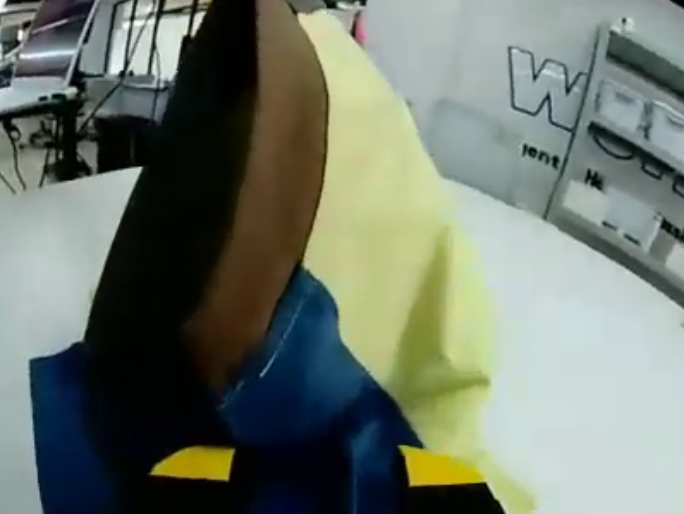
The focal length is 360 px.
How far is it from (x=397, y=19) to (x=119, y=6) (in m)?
5.52

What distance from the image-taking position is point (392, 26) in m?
2.62

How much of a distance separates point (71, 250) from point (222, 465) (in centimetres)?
30.4

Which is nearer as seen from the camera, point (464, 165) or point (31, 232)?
point (31, 232)

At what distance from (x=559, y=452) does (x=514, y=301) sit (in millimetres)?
227

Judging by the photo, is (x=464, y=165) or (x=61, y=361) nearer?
(x=61, y=361)

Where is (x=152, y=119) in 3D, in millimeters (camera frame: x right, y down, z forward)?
(-1298, -992, 2169)

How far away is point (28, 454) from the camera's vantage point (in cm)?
11.0

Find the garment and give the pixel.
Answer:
(303, 435)

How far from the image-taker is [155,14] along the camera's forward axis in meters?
4.34

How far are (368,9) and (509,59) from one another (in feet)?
4.28

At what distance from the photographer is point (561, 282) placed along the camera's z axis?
519 millimetres

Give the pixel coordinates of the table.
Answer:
(629, 401)

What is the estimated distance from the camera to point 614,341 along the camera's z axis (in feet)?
1.28

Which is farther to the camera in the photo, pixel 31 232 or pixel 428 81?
pixel 428 81

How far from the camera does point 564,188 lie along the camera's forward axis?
1873 millimetres

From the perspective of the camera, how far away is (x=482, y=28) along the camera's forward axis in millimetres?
2253

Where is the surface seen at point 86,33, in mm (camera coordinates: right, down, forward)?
(-381, -362, 381)

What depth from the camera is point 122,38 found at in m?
4.66
